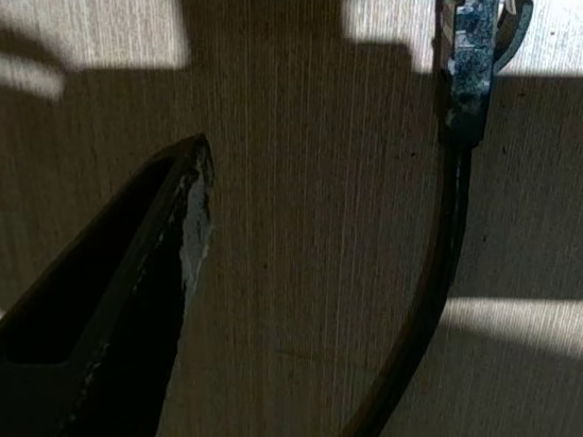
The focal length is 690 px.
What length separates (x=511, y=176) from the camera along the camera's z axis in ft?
0.475

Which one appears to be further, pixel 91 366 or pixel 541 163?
pixel 541 163

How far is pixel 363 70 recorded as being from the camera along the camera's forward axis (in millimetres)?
140

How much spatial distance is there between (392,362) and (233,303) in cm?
4.3

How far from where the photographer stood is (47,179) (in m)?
0.177

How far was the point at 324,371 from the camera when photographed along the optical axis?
0.188 meters

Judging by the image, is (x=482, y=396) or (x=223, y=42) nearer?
(x=223, y=42)

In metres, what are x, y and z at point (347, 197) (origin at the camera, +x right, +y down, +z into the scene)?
(0.013, -0.005, 0.159)

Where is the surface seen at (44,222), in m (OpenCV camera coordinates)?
(-0.060, 0.001, 0.184)

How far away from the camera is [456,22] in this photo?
0.388ft

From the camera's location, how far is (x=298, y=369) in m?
0.190

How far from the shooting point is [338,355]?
0.604 feet

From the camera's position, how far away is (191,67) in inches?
5.90

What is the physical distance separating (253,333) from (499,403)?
0.068m

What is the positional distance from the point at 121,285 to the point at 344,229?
3.00 inches

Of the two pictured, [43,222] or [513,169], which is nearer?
[513,169]

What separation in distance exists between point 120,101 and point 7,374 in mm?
87

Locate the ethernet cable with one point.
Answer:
(470,14)
